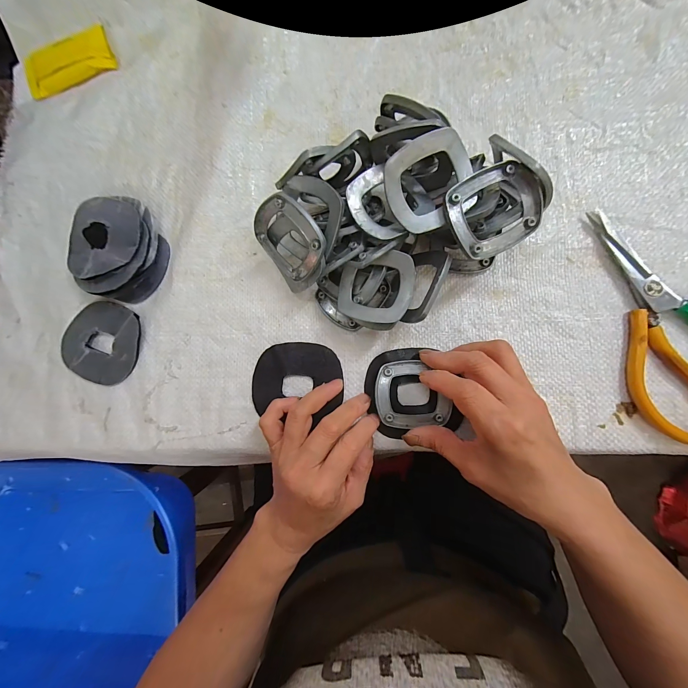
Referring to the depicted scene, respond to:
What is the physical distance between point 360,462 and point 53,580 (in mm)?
758

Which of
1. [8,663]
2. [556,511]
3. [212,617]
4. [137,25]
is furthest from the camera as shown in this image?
[8,663]

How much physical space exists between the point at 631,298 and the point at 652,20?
24.9 cm

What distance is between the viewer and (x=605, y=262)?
24.0cm

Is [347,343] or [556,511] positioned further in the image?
[347,343]

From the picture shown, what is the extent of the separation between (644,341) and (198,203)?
40.0cm

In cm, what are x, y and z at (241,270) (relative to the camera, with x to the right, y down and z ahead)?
(-10.0, -7.1, 28.1)

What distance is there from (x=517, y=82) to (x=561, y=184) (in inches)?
4.17

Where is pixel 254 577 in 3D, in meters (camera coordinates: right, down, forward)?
(-0.070, 0.183, 0.226)

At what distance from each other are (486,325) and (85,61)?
19.85 inches

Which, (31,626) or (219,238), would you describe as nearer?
(219,238)

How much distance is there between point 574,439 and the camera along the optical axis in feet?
0.763

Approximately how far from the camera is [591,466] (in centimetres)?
90.4

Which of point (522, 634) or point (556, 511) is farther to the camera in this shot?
point (522, 634)

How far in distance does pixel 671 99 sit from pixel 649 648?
1.344 feet

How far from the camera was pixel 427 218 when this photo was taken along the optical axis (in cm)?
20.7

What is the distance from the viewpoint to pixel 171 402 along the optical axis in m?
0.272

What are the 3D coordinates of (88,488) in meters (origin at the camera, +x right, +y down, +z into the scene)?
(-0.484, 0.273, 0.546)

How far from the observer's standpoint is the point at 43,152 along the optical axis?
1.023 feet

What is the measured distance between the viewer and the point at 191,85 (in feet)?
0.993

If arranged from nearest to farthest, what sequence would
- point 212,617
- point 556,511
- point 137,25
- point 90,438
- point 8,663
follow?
point 556,511, point 212,617, point 90,438, point 137,25, point 8,663

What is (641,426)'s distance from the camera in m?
0.226

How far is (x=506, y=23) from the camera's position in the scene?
0.882 feet
